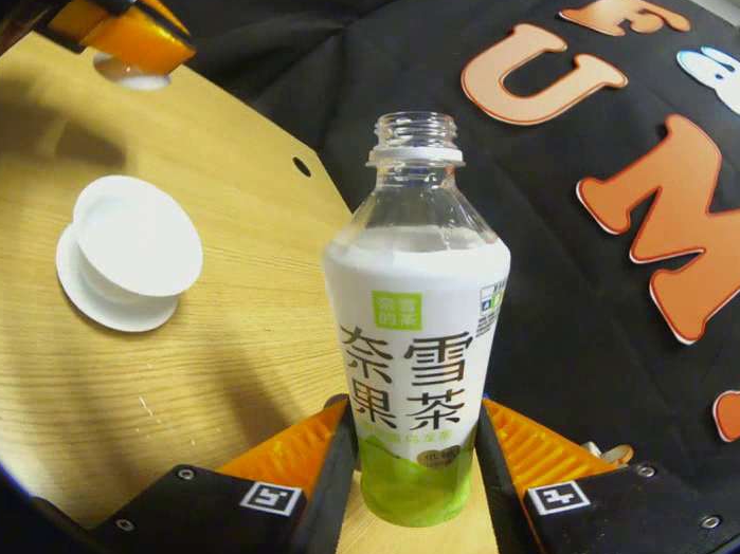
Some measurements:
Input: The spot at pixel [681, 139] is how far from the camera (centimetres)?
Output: 33.1 cm
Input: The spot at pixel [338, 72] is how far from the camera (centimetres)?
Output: 61.3 cm
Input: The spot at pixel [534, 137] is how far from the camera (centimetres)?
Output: 46.9 cm
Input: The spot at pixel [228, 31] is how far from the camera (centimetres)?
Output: 59.6 cm
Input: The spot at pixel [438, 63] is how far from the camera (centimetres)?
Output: 53.1 cm
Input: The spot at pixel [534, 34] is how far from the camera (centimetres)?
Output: 44.8 cm
